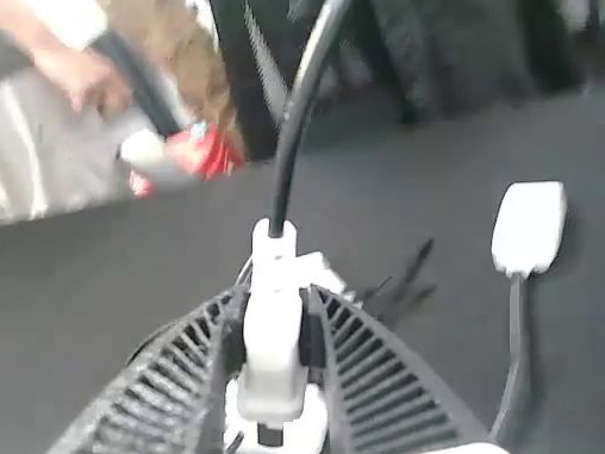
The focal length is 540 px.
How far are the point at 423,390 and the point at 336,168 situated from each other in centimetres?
39.7

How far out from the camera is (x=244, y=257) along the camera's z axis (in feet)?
1.414

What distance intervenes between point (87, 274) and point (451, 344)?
38.3 centimetres

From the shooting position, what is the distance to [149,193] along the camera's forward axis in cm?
62.6

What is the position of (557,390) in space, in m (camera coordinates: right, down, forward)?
(0.112, 0.071, 0.235)

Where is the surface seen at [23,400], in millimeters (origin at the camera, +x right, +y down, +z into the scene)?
(-208, 130, 409)

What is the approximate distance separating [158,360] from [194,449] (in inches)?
0.84

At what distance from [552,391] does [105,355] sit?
0.309 metres

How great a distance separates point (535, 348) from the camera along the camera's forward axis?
0.255 m

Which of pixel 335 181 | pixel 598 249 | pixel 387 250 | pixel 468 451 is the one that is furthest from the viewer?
pixel 335 181

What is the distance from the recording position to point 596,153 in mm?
345

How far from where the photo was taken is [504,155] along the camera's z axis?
1.269ft

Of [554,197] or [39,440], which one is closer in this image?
[554,197]

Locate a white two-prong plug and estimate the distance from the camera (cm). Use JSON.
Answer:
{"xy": [272, 352], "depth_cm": 11.5}

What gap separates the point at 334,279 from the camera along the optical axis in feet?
1.169

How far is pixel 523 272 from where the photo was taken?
0.288 meters

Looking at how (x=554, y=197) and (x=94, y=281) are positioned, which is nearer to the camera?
(x=554, y=197)

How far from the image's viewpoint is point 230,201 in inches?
20.43
